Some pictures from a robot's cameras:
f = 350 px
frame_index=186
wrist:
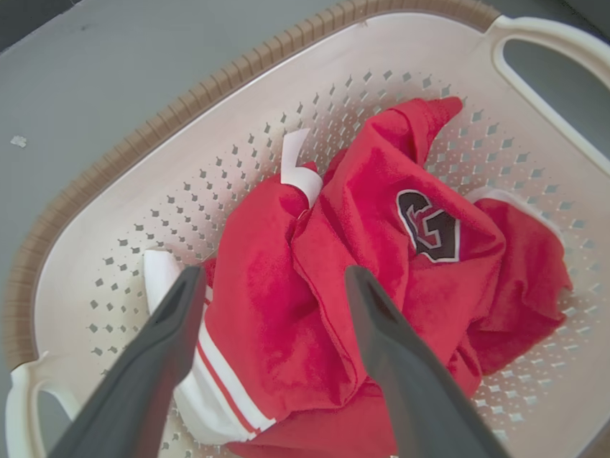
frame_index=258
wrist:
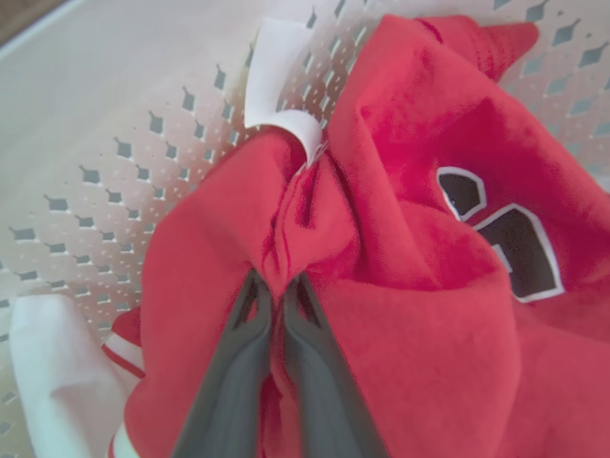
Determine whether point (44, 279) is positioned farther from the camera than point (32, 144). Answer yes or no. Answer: yes
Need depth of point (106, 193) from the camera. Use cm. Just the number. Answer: 11.2
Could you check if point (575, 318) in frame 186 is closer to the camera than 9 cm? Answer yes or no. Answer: no
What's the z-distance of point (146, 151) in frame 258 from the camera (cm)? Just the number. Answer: 11.2
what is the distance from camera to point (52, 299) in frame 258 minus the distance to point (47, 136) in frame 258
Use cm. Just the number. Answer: 4.3
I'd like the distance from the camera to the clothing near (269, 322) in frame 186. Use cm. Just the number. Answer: 20.2
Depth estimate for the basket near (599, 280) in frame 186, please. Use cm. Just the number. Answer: 19.8
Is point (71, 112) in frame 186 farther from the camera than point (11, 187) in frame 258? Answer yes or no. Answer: yes
